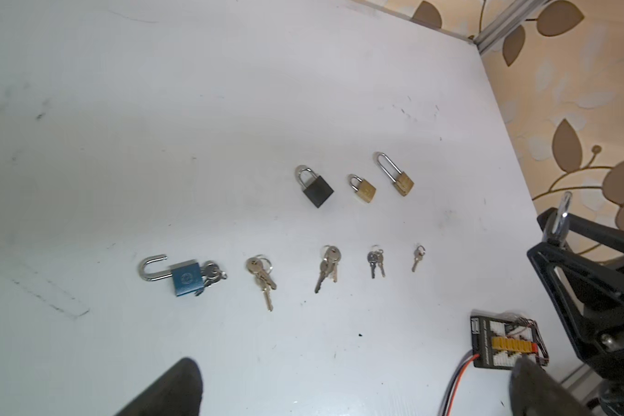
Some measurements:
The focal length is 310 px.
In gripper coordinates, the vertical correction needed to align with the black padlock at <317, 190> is 3 inches down.
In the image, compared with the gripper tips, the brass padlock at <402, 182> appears higher.
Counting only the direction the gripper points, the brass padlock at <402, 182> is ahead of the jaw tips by 15 inches.
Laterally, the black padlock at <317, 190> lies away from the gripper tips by 2 inches to the left.
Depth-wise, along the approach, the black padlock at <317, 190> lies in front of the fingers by 12 inches.
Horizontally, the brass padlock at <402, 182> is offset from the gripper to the right.
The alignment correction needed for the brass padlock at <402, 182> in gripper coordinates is 3 inches to the right and 4 inches down.
